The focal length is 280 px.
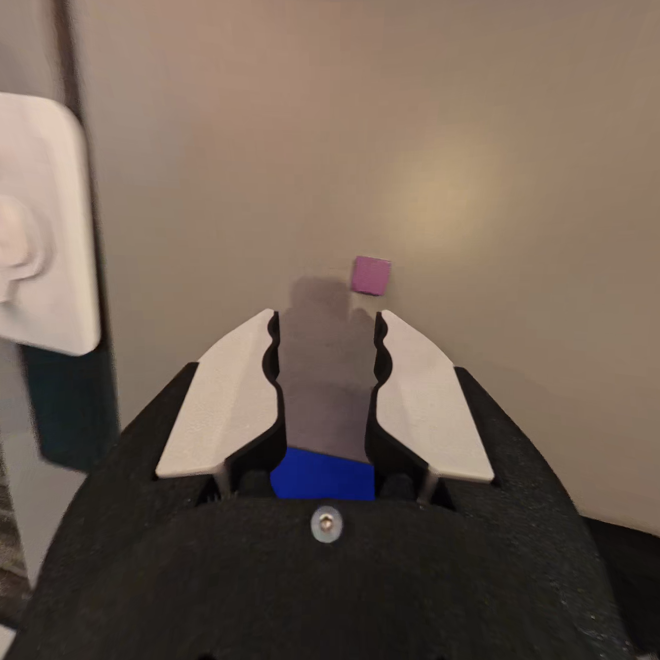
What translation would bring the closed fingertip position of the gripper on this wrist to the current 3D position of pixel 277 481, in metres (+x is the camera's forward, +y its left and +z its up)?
(0.129, 0.051, -0.157)

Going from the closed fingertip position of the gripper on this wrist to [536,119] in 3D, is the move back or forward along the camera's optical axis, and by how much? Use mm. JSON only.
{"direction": "forward", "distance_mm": 34}

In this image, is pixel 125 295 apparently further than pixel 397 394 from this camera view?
Yes

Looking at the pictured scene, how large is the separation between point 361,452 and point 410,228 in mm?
205

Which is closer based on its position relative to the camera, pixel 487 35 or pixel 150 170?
pixel 487 35

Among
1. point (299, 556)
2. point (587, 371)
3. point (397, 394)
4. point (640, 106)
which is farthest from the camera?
point (587, 371)

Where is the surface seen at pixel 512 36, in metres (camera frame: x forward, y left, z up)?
(0.169, -0.111, 0.179)

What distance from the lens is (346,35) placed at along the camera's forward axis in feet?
0.599

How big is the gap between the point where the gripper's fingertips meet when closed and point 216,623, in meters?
0.117

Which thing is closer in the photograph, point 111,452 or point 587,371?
point 111,452

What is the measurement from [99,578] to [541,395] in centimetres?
27.5

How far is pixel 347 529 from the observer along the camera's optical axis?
0.160ft

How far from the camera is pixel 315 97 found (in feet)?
0.640

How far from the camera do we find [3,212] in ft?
0.819

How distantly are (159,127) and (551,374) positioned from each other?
365 millimetres

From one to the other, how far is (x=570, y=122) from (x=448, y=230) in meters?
0.092

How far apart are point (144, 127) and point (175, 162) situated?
3.4 centimetres

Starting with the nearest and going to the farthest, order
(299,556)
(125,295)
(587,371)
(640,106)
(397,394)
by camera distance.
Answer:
(299,556), (397,394), (640,106), (587,371), (125,295)

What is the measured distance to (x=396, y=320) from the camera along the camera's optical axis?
0.388ft

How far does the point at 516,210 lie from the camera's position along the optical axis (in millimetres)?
194

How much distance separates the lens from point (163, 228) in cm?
24.1

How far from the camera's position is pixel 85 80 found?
0.218m

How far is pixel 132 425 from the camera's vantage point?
7.1cm

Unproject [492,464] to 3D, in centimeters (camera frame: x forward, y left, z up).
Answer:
(6.4, -3.7, -3.1)

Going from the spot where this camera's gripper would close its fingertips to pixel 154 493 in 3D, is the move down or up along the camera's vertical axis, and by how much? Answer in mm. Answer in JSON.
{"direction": "down", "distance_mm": 41}

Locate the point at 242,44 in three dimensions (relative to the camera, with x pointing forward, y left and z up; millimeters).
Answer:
(194, 61, 200)

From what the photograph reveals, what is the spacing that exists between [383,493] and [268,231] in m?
0.214
